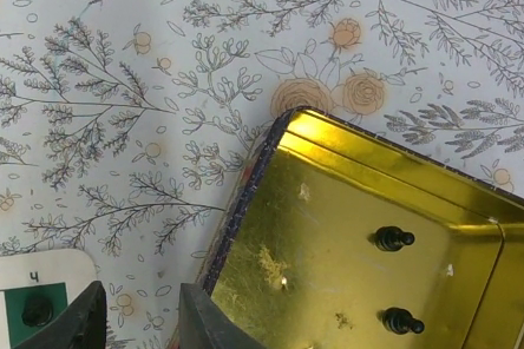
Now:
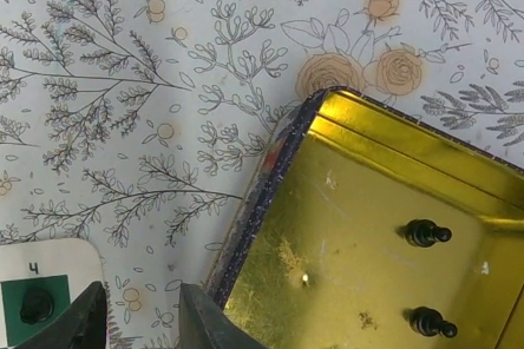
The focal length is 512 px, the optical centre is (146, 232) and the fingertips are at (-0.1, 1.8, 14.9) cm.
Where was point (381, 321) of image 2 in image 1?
[356, 321]
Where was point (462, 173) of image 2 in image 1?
[424, 184]
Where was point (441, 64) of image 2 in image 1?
[401, 86]
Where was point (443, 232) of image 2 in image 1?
[407, 237]
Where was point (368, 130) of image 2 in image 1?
[337, 146]
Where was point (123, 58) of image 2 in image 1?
[114, 85]
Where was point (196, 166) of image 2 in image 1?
[181, 182]
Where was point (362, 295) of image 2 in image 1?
[338, 297]
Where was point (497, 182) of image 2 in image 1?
[457, 191]
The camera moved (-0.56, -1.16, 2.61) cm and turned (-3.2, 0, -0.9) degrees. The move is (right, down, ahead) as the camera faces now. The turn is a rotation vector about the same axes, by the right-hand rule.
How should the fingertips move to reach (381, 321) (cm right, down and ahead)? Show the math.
Match in image 1: (356, 321)
Lens distortion: small
Without the rotation = (356, 321) rotated by (3.2, 0, 0.9) degrees = (353, 295)
Parallax in x = 353 − 381 = -28 px
Pixels from centre = 353 − 146 = 207 px
Depth = (focal length × move right − pixels from centre × move ahead) ÷ parallax = (512 × (-0.56) − 207 × 2.61) ÷ (-28) = (-286.72 − 540.27) ÷ (-28) = -826.99 ÷ (-28) = 29.5 cm
Right of the camera ≈ 13.7 cm
Down from the camera ≈ 5.2 cm
Offset = (right, down, depth) − fingertips = (13.7, 5.2, 29.5) − (-0.1, 1.8, 14.9) = (13.8, 3.4, 14.6) cm
Between the fingers? no
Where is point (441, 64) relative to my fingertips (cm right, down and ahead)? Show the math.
Match in image 1: (401, 86)
Lens distortion: small
Without the rotation = (401, 86) rotated by (3.2, 0, 0.9) degrees = (408, 59)
Parallax in x = 408 − 441 = -33 px
Pixels from centre = 408 − 146 = 262 px
Depth = (focal length × move right − pixels from centre × move ahead) ÷ parallax = (512 × (-0.56) − 262 × 2.61) ÷ (-33) = (-286.72 − 683.82) ÷ (-33) = -970.54 ÷ (-33) = 29.4 cm
Right of the camera ≈ 17.2 cm
Down from the camera ≈ -9.8 cm
Offset = (right, down, depth) − fingertips = (17.2, -9.8, 29.4) − (-0.1, 1.8, 14.9) = (17.3, -11.6, 14.5) cm
Between the fingers? no
